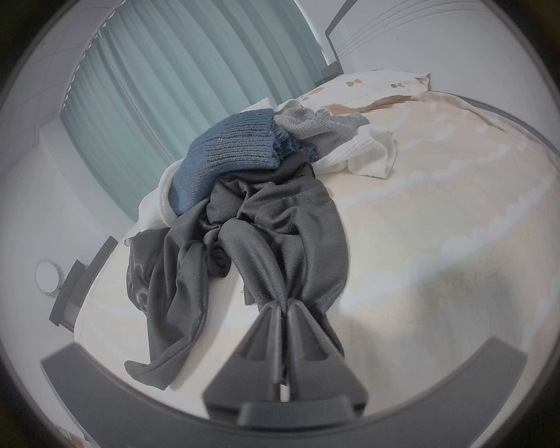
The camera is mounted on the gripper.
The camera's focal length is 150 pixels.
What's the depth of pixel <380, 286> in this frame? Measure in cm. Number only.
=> 7.4
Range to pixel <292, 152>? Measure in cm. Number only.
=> 15.7
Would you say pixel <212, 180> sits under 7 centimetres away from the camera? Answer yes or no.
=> No.
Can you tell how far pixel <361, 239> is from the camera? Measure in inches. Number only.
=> 4.0
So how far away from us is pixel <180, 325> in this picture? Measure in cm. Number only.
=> 9.9
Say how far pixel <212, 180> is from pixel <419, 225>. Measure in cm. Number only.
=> 18.9
